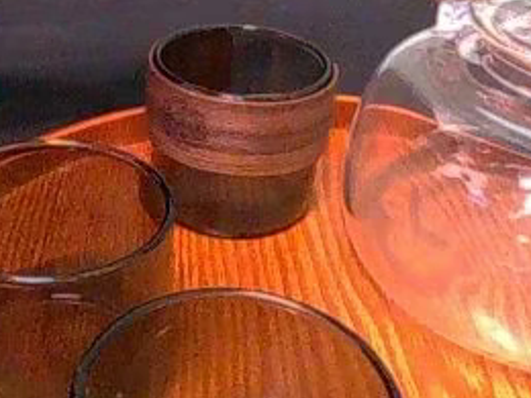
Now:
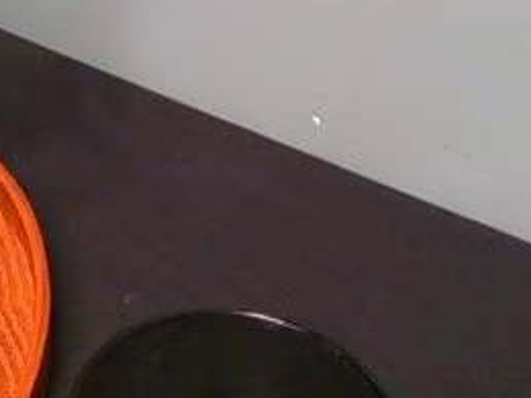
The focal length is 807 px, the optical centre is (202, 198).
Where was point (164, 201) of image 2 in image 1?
out of view
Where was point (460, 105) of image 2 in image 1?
out of view
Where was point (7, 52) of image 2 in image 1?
out of view
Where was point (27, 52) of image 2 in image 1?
out of view
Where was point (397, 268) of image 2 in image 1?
out of view
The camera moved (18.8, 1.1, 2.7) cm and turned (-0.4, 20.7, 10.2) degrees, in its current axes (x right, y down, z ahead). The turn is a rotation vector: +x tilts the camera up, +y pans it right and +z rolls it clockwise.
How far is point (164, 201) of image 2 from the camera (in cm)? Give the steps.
In image 1: out of view, so can't triangulate
Depth by eye ≈ 33.2 cm
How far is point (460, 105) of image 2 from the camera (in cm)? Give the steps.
In image 1: out of view, so can't triangulate
Depth by eye ≈ 32.6 cm
